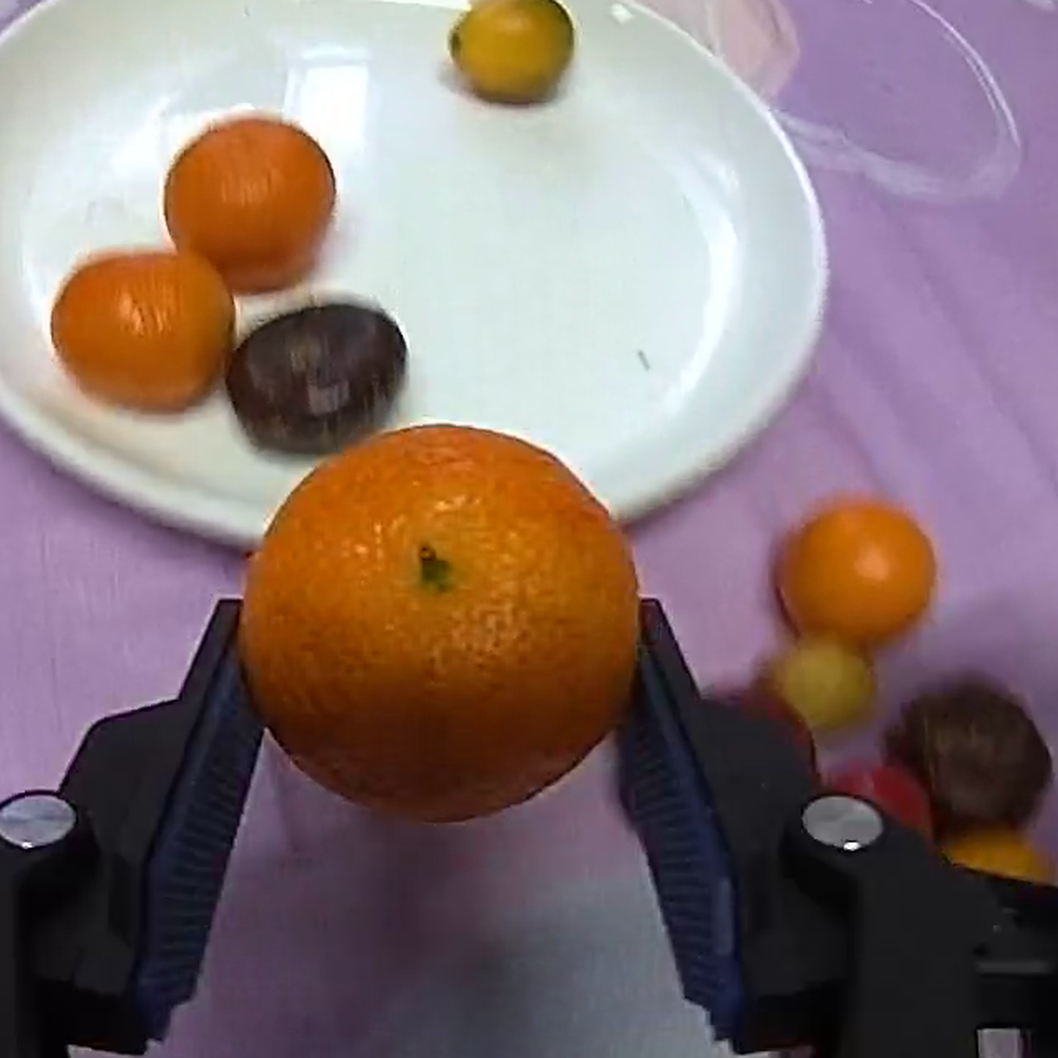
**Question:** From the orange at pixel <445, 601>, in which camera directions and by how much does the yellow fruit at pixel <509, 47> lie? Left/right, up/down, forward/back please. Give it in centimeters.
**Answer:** 2.3 right, 12.9 up and 22.1 forward

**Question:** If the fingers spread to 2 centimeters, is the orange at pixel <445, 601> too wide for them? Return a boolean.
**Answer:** True

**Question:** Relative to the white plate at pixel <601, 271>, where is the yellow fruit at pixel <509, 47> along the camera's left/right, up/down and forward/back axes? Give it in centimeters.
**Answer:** 2.4 left, 7.6 up and 2.4 forward

